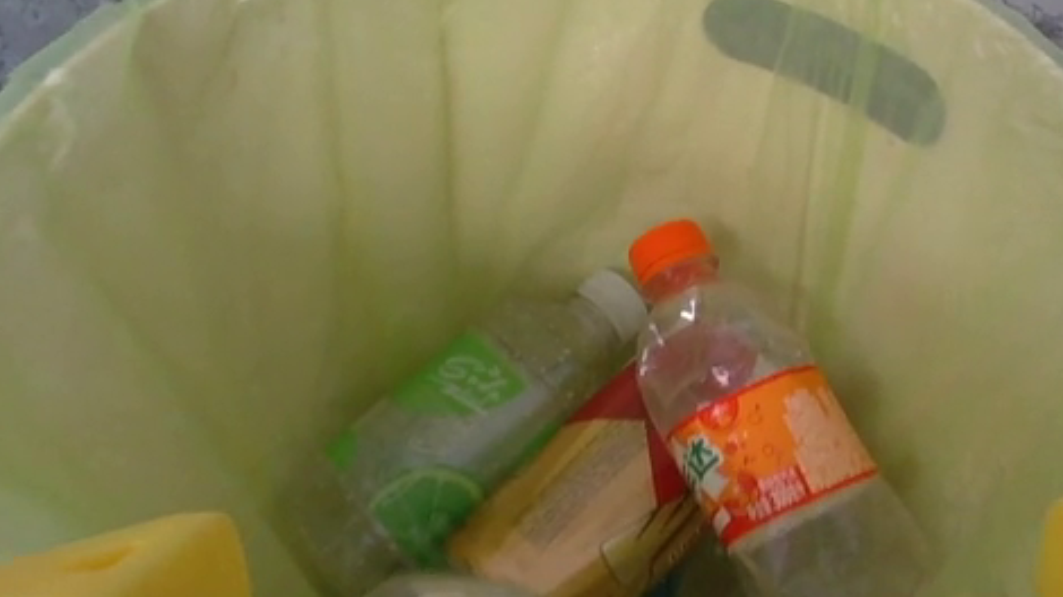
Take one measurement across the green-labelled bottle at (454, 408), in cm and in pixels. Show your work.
Actual size: about 5.2 cm
Edges: (421, 370), (510, 470)
Size in the image = sqrt((510 - 421)^2 + (470 - 370)^2) = 134 px
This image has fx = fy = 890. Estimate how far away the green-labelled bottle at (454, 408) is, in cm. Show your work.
Depth = focal length * actual size / size in the image = 890 * 5.2 / 134 = 34.5 cm
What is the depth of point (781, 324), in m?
0.305
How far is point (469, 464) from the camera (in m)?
0.324
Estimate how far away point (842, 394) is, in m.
0.343
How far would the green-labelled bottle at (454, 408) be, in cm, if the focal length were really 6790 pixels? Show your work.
Depth = focal length * actual size / size in the image = 6790 * 5.2 / 134 = 263.5 cm
